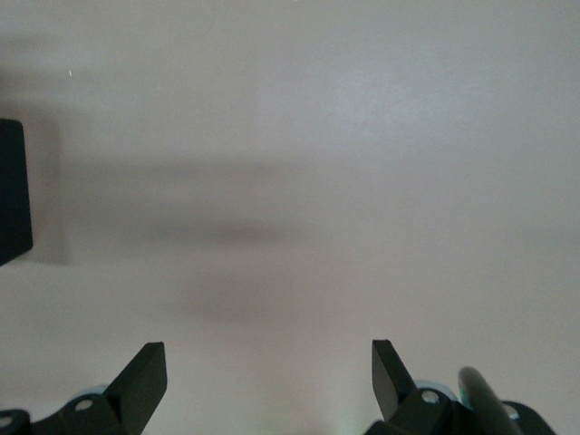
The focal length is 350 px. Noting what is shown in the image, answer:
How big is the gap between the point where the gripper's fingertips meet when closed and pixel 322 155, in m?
0.414

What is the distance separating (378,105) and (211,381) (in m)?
0.572

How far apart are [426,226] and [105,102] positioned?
0.542 m

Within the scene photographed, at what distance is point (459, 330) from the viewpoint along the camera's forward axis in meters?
0.600

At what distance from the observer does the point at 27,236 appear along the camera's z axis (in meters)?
0.593

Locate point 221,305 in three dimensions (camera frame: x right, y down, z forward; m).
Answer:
(-0.125, 0.154, 0.620)

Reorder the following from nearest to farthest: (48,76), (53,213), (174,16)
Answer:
(174,16), (48,76), (53,213)

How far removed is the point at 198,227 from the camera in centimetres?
58.6

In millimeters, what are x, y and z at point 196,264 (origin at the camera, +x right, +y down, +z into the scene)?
(-165, 78, 603)

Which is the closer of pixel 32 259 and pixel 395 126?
pixel 395 126

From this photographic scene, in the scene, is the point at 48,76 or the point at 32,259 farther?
the point at 32,259

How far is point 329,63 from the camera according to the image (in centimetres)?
50.9

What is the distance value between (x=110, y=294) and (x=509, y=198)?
0.692 meters

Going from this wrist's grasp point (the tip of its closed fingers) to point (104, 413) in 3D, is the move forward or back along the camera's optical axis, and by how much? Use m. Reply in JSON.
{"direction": "back", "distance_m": 0.065}

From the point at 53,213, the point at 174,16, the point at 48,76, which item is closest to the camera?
the point at 174,16

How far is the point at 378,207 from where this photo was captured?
0.556 metres

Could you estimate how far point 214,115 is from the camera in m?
0.538

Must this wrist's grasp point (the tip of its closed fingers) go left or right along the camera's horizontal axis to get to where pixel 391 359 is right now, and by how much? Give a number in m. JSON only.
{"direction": "right", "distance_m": 0.047}

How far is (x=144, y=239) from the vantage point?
59.8 cm

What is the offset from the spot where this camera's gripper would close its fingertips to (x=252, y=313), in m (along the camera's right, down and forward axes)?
(-0.060, 0.107, 0.455)

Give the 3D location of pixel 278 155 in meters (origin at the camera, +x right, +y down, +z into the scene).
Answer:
(-0.021, -0.099, 0.547)

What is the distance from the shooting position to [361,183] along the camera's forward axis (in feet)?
1.802

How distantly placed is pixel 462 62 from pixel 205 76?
14.77 inches

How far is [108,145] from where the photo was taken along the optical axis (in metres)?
0.561

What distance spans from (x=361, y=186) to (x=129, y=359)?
0.538m

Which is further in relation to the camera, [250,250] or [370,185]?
[250,250]

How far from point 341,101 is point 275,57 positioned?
0.380 feet
